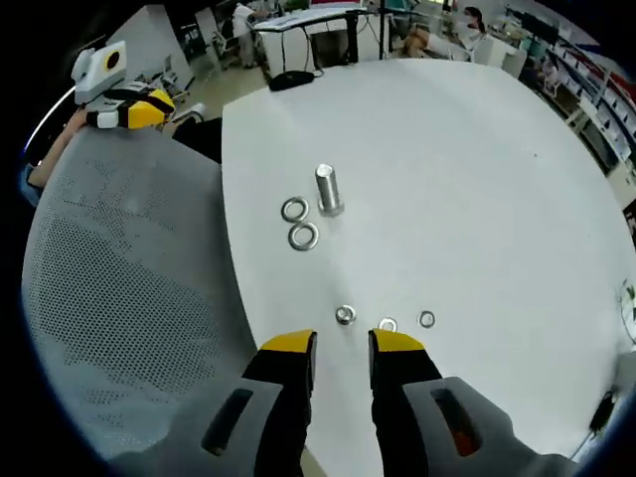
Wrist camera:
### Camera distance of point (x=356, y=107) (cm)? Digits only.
34.1

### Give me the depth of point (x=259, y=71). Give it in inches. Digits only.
105.1

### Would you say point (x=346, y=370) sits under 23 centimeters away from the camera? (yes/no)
Yes.

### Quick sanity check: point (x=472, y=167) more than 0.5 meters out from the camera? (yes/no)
No.

